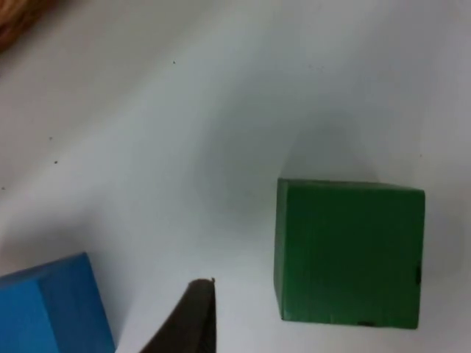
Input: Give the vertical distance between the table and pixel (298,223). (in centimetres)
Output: It's 4.9 cm up.
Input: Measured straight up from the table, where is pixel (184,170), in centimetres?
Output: It's 0.0 cm up.
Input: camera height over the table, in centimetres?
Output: The camera is at 20.9 cm.
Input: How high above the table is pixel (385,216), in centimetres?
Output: It's 4.9 cm up.
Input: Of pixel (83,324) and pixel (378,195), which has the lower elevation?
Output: It's pixel (83,324).
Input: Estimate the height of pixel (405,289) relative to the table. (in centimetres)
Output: Its height is 5.0 cm.
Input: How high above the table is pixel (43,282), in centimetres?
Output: Its height is 4.4 cm.
